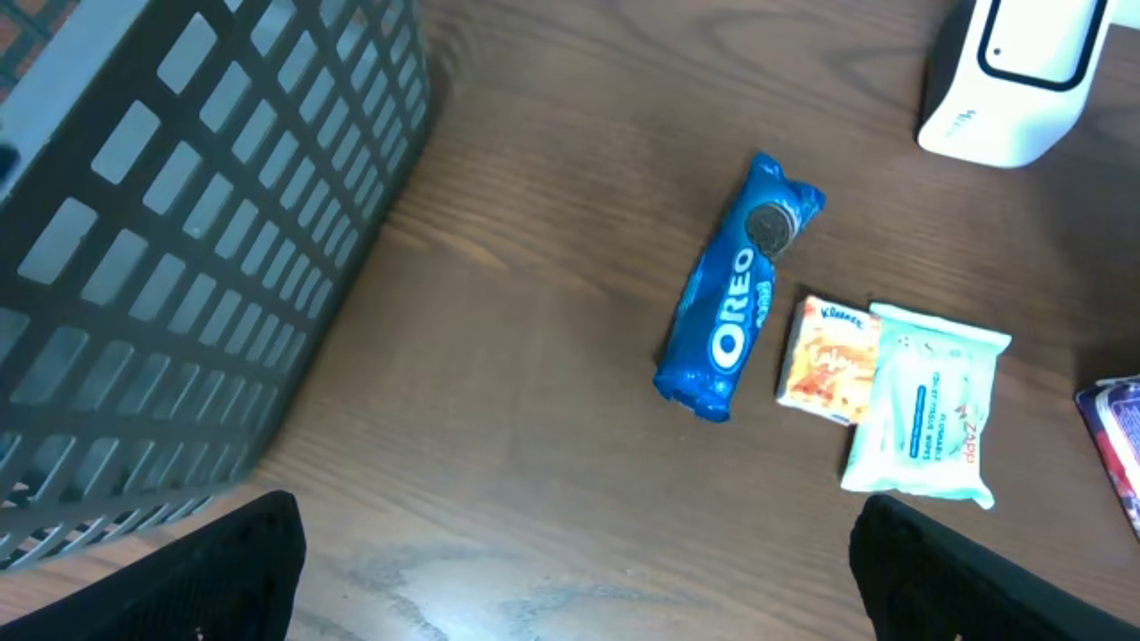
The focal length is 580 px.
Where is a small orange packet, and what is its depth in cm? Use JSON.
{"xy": [832, 344], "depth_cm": 36.9}
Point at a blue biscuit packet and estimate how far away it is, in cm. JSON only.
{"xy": [722, 308], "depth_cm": 38.0}
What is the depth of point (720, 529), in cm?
37.3
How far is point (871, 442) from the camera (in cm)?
35.8
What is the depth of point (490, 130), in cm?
44.7
